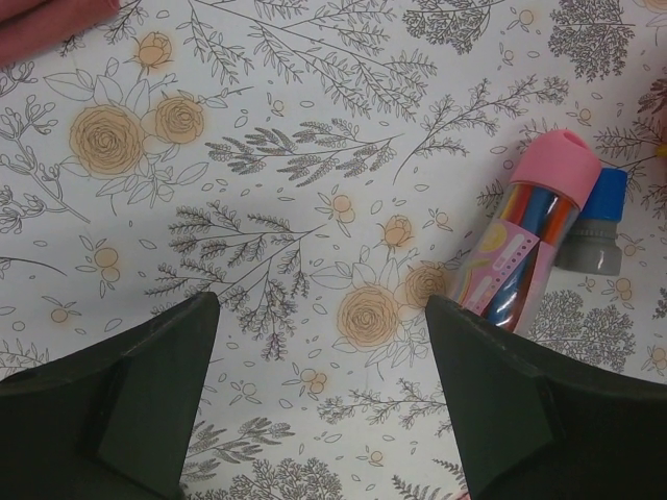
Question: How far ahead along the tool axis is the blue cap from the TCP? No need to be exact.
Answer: 0.10 m.

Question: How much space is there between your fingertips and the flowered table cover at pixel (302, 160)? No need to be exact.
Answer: 0.12 m.

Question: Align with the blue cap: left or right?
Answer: Right.

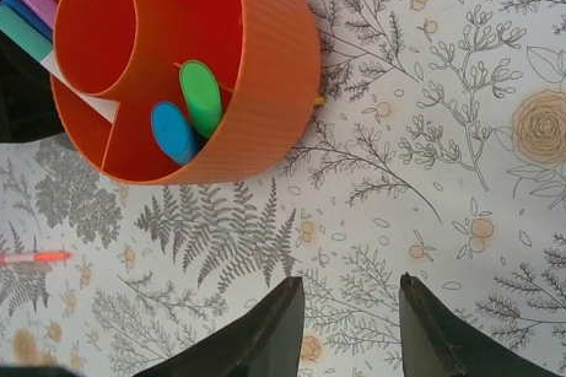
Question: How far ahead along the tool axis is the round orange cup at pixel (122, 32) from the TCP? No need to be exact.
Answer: 0.17 m.

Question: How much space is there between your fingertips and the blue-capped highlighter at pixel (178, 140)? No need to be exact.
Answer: 0.12 m.

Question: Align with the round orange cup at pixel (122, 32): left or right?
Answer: Left.

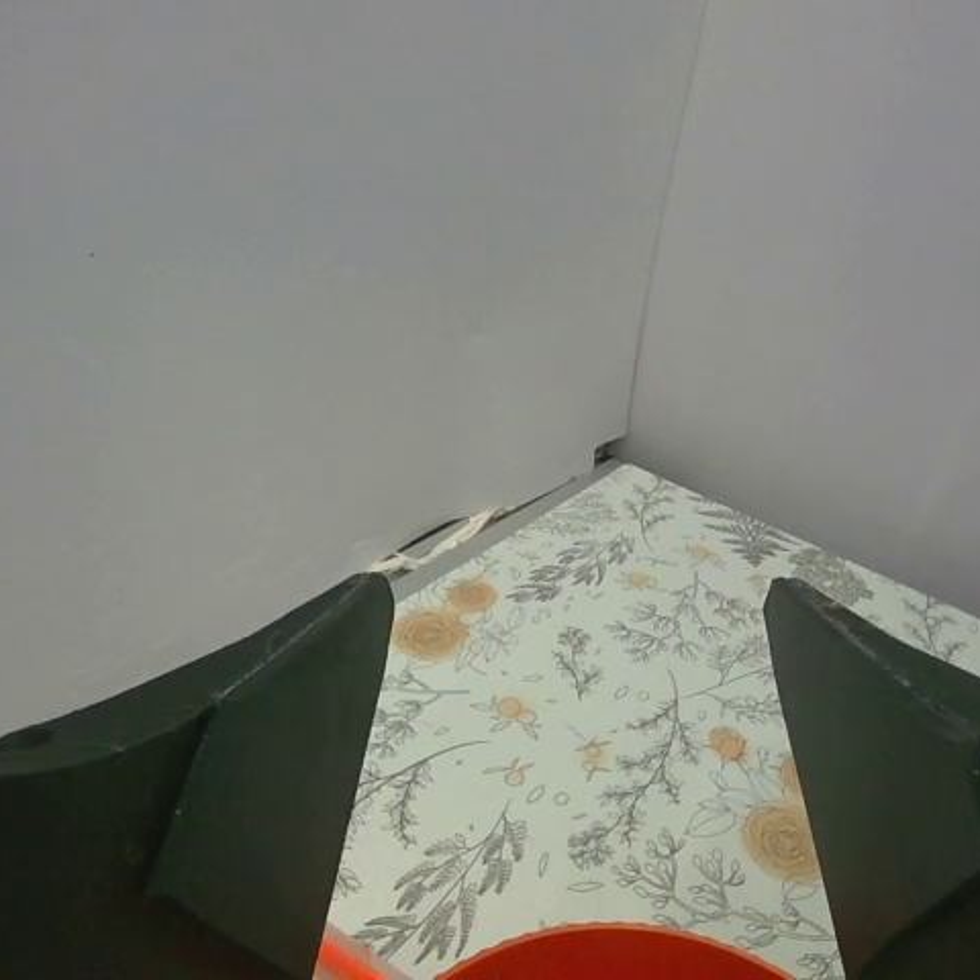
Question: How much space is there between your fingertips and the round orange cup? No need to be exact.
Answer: 0.10 m.

